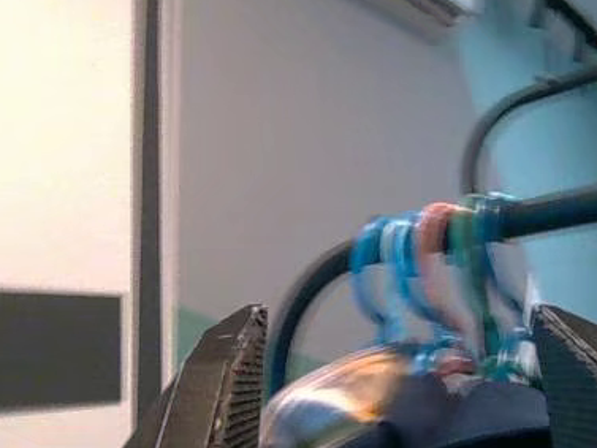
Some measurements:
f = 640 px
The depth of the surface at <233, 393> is 8.5 centimetres.
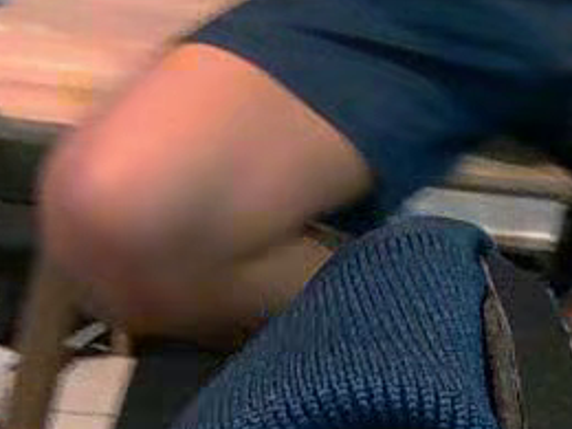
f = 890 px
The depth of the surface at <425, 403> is 7.1 centimetres.
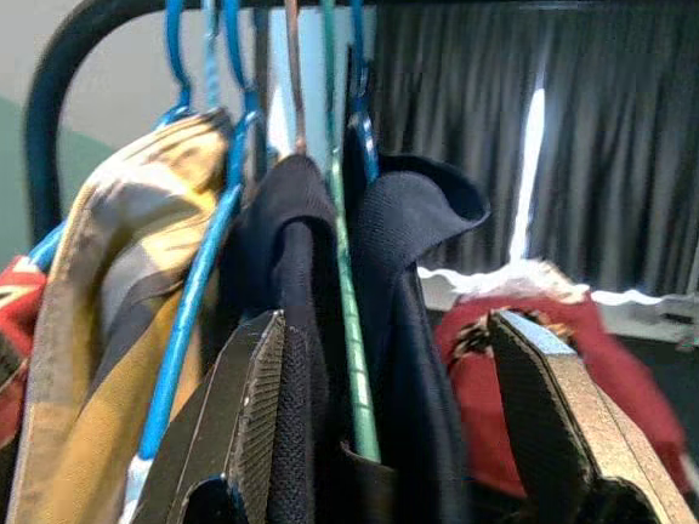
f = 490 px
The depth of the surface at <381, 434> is 10.9 centimetres.
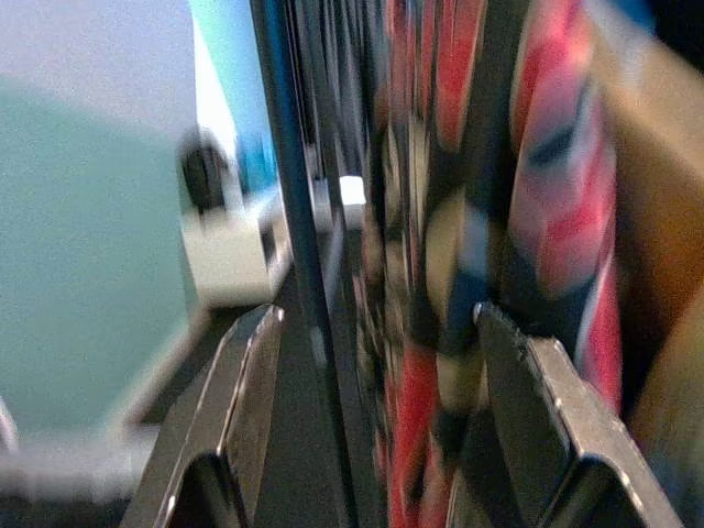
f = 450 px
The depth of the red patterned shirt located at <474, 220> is 10.3 centimetres.
